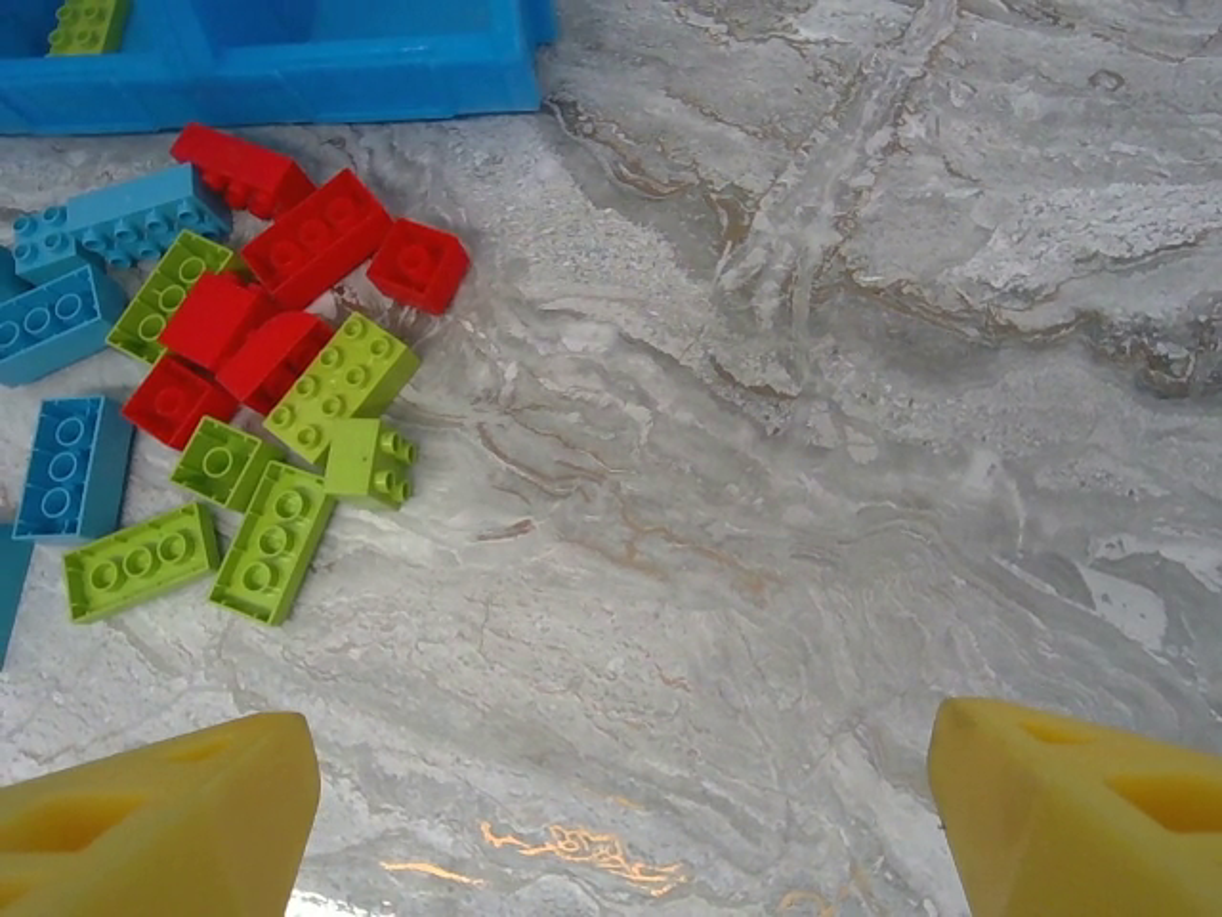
What depth would a depth sensor at the camera report for the lime green brick located at (291, 511)?
A. 14.5cm
B. 6.6cm
C. 69.7cm
D. 31.8cm
-> D.
What depth would a depth sensor at the camera report for the blue brick located at (52, 325)?
A. 52.9cm
B. 34.4cm
C. 22.3cm
-> B.
What depth would a depth sensor at the camera report for the lime green lego located at (149, 558)?
A. 7.4cm
B. 31.4cm
C. 15.2cm
-> B.
